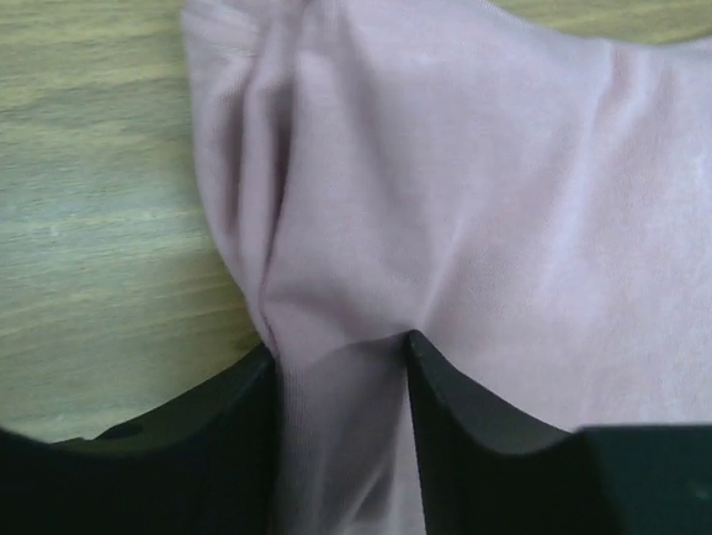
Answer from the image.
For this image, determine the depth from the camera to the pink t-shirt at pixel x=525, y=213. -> 15.1 centimeters
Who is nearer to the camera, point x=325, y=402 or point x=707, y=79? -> point x=325, y=402
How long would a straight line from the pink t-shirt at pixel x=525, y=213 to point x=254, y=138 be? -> 8.5 centimeters
